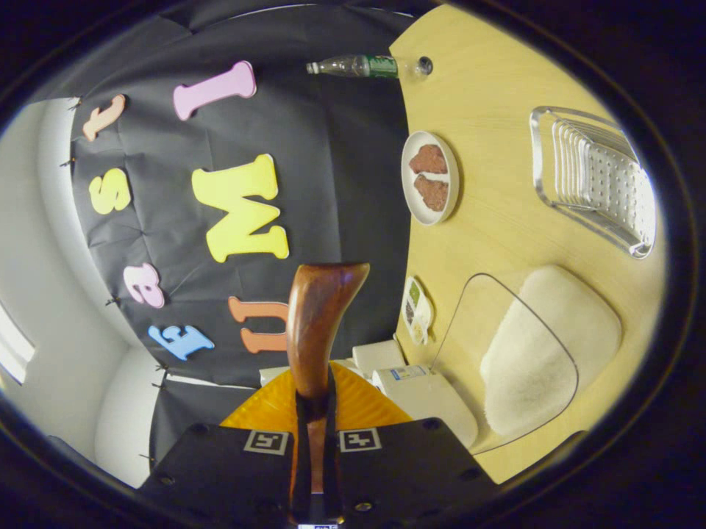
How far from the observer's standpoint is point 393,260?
75.5 centimetres

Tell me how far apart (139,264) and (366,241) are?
2.988ft

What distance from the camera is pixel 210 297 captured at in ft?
2.536

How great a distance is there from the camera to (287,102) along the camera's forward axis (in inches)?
19.10

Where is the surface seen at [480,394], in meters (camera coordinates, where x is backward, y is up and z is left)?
(-0.304, -0.245, -0.234)

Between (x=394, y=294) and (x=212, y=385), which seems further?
(x=212, y=385)

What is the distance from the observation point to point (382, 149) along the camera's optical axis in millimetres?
591

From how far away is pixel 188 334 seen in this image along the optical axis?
838 millimetres

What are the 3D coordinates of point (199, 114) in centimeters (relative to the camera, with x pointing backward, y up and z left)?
(-45.6, 52.6, 42.7)

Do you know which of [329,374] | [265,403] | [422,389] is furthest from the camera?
[422,389]

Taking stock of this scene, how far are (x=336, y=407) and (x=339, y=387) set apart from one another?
0.060ft

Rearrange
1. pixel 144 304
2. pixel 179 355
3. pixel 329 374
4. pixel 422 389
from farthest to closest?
pixel 179 355
pixel 144 304
pixel 422 389
pixel 329 374

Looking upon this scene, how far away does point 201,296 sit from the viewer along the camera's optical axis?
767 mm

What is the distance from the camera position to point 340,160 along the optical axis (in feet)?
1.963

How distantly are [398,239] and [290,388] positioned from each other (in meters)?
0.670

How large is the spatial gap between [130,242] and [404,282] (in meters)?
1.080

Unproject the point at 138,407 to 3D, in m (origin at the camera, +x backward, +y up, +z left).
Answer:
(-0.689, -0.999, 1.226)

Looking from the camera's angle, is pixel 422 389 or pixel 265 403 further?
pixel 422 389

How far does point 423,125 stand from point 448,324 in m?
0.484

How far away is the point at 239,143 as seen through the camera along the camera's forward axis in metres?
0.538

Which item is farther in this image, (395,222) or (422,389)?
(395,222)

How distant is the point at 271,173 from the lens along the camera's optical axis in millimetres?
604

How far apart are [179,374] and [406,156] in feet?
5.113
